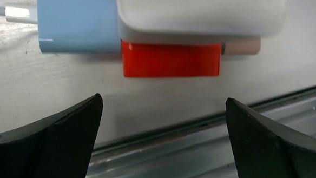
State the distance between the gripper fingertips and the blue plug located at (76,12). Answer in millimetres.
78 mm

